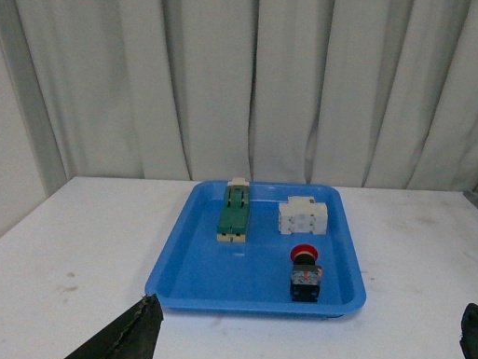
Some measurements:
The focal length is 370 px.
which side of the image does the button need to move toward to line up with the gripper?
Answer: left
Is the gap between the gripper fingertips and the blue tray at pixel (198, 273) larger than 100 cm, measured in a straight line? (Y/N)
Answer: N
